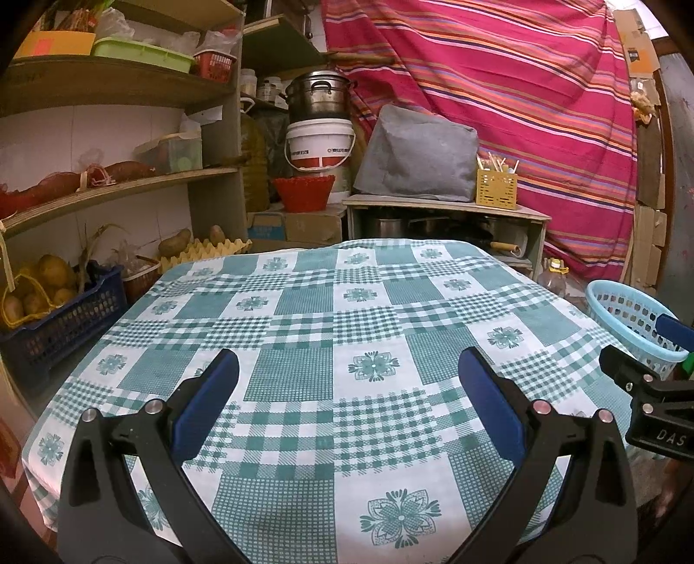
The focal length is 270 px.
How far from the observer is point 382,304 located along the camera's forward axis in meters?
0.365

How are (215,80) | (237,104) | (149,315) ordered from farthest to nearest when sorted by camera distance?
(237,104)
(215,80)
(149,315)

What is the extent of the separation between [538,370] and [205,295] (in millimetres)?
475

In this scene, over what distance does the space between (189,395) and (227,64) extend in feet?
3.208

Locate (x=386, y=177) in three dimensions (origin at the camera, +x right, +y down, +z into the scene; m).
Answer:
(0.163, -0.405, 1.040)

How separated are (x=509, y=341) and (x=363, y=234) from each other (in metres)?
0.854

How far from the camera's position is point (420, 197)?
964mm

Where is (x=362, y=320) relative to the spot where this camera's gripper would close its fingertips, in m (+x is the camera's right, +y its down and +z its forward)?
(0.020, 0.020, 0.198)

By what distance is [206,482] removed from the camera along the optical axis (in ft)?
0.413

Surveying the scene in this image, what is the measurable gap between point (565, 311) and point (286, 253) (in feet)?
1.719

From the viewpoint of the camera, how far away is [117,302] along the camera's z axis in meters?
0.419

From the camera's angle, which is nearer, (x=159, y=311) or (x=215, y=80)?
(x=159, y=311)

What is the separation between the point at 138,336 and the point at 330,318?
278 mm

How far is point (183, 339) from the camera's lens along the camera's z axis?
0.940 ft

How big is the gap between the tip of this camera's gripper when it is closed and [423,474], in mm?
112

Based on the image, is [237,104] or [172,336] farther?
[237,104]

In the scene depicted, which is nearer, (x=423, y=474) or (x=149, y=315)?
(x=423, y=474)

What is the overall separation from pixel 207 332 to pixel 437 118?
1.006 metres

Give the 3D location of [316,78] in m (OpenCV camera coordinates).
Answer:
(-0.126, -0.823, 0.890)

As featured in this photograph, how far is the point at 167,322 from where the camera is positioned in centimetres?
32.2

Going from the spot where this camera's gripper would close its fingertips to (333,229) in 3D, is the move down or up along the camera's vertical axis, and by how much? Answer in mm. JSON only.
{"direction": "up", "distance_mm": 180}

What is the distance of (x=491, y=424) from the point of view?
0.242 feet

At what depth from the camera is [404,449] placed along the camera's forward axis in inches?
6.32

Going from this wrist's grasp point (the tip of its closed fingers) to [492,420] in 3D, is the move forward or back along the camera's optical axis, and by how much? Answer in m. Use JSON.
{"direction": "back", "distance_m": 0.057}

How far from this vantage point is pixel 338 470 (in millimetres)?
147

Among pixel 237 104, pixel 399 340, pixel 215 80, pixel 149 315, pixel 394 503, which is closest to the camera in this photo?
pixel 394 503

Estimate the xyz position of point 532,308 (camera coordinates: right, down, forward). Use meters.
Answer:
(0.269, 0.046, 0.318)
